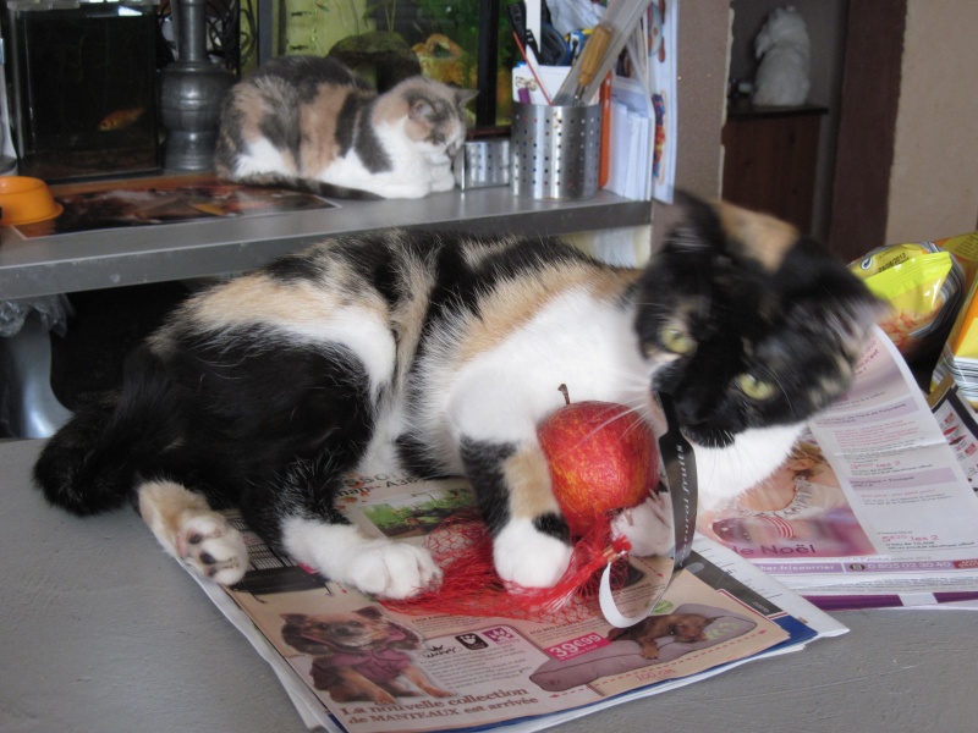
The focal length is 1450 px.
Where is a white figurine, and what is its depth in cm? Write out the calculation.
Pixel: (783, 60)
Edges: (779, 105), (786, 5)
Span in pixels = sqrt((786 - 779)^2 + (105 - 5)^2) = 100 px
Physical span ≈ 18.0 cm
Depth = focal length * physical span / span in pixels = 1450 * 18.0 / 100 = 261.0 cm
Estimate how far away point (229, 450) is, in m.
0.96
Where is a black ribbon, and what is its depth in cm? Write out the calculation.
Pixel: (679, 480)
Edges: (664, 392), (671, 580)
Span in pixels = sqrt((671 - 664)^2 + (580 - 392)^2) = 188 px
Physical span ≈ 10.8 cm
Depth = focal length * physical span / span in pixels = 1450 * 10.8 / 188 = 83.3 cm
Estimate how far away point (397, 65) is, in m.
1.87
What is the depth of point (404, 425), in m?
1.06
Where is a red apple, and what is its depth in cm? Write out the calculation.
Pixel: (598, 459)
Edges: (562, 385), (609, 510)
Span in pixels = sqrt((609 - 562)^2 + (510 - 385)^2) = 134 px
Physical span ≈ 8.1 cm
Depth = focal length * physical span / span in pixels = 1450 * 8.1 / 134 = 87.6 cm
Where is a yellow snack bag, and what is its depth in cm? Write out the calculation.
Pixel: (913, 291)
Edges: (891, 246), (940, 342)
Span in pixels = sqrt((940 - 891)^2 + (342 - 246)^2) = 108 px
Physical span ≈ 8.2 cm
Depth = focal length * physical span / span in pixels = 1450 * 8.2 / 108 = 110.1 cm
